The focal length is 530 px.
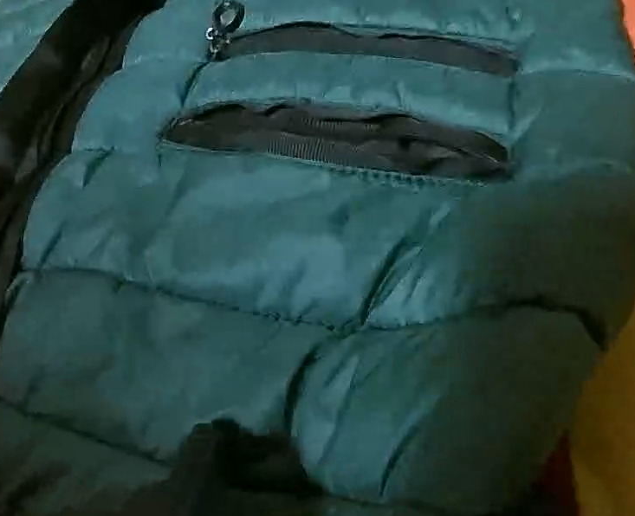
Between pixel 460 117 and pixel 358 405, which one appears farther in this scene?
pixel 460 117

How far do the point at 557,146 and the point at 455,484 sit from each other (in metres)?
0.090

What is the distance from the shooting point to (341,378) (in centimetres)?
11.0

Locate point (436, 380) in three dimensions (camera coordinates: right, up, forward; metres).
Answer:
(0.023, -0.023, 0.098)

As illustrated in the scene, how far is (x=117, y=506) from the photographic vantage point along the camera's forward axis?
0.122m

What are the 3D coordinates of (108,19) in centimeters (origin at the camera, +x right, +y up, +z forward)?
(-10.7, 12.5, 24.3)

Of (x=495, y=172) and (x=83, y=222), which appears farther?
(x=83, y=222)

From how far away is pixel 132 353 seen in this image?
135 millimetres

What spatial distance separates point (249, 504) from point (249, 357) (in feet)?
0.116

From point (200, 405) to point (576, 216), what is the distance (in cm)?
9.8

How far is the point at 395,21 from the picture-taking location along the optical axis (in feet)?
0.566

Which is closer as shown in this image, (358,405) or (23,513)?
(358,405)

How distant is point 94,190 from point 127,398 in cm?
7.4

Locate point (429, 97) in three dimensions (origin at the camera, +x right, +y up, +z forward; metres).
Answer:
(0.033, 0.048, 0.151)

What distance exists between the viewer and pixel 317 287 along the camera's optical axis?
0.412 feet

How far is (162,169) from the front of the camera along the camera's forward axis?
16.2 cm

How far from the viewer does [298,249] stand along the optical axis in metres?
0.131

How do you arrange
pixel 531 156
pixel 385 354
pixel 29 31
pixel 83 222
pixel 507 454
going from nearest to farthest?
1. pixel 507 454
2. pixel 385 354
3. pixel 531 156
4. pixel 83 222
5. pixel 29 31

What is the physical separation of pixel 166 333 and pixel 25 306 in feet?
0.201

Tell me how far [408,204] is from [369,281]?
0.076ft

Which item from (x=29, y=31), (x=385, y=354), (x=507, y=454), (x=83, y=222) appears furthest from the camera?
(x=29, y=31)

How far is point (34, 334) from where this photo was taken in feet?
0.494

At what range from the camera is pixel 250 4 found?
0.200 metres
